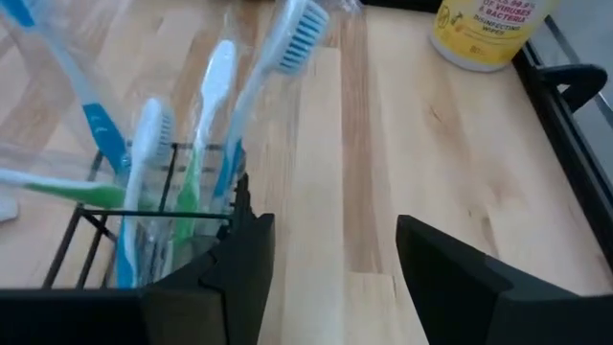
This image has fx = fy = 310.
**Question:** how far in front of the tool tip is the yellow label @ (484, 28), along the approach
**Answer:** 27.6 cm

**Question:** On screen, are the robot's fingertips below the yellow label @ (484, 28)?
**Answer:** Yes

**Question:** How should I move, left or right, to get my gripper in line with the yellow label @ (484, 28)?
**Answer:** Right

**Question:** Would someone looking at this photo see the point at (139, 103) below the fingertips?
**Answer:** No

